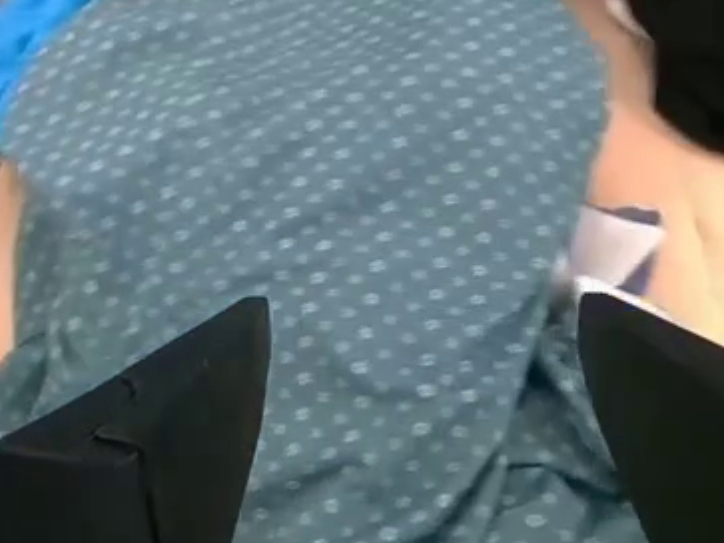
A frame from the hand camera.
How far does the point seen at [332, 148] sit from the gripper fingertips? 106 millimetres
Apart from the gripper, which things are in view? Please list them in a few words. Dotted blue-grey fabric, bright blue item, black item, white-and-navy item
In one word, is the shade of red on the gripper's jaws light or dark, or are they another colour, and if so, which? Black
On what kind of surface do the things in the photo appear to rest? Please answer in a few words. A light tan surface
